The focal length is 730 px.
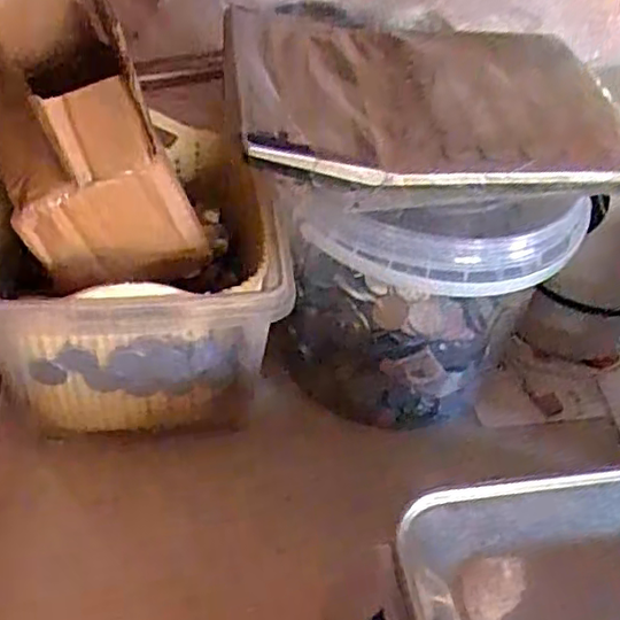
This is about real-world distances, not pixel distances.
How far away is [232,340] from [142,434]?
0.096 metres

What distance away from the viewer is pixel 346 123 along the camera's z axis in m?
0.342

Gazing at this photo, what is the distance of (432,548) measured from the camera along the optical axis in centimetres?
26.5

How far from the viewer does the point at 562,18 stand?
534 millimetres

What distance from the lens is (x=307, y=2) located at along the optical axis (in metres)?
0.522

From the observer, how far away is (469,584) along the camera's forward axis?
0.258 metres

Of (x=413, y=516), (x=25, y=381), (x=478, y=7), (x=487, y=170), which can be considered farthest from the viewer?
(x=478, y=7)

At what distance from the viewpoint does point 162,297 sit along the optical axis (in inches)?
13.41

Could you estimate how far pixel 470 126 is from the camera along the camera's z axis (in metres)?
0.352

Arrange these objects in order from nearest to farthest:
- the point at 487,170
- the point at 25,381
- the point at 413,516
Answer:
the point at 413,516
the point at 487,170
the point at 25,381

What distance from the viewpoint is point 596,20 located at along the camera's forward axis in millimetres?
544

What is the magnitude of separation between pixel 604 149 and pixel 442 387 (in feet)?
0.520

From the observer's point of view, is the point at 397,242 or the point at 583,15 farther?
the point at 583,15

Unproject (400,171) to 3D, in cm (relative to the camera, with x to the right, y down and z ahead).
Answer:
(4.0, -6.1, 32.4)

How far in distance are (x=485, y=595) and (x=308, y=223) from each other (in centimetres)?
19.0

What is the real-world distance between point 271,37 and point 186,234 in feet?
0.400

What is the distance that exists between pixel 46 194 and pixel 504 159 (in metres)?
0.213

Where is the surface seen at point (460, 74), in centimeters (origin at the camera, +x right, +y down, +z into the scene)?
(8.0, -12.4, 38.9)

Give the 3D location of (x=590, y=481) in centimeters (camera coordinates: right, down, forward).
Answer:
(11.1, 6.8, 28.4)

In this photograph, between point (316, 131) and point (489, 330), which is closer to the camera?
point (316, 131)

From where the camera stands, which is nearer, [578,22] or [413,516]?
[413,516]

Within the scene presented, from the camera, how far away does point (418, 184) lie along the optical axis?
32.8cm

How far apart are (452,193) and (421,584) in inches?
6.73
